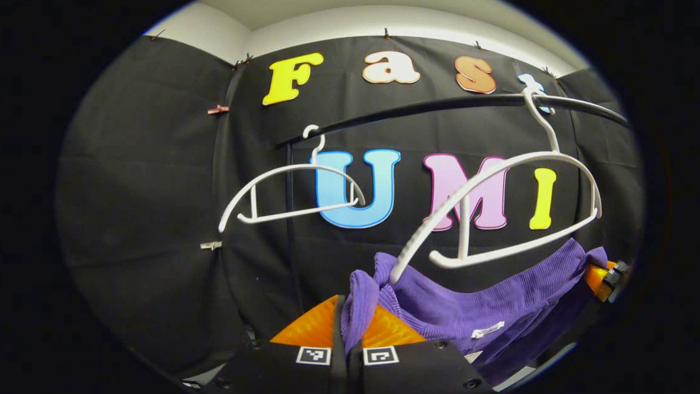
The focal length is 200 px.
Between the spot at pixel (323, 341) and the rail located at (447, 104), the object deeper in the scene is the rail located at (447, 104).
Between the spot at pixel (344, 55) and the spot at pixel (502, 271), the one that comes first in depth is the spot at pixel (502, 271).
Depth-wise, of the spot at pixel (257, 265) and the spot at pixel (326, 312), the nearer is the spot at pixel (326, 312).
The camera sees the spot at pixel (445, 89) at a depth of 60.5 centimetres.
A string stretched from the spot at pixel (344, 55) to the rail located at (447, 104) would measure 75.4 centimetres.
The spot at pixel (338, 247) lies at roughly 70.1 centimetres from the camera.
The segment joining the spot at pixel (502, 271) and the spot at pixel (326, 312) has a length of 78.7 centimetres.
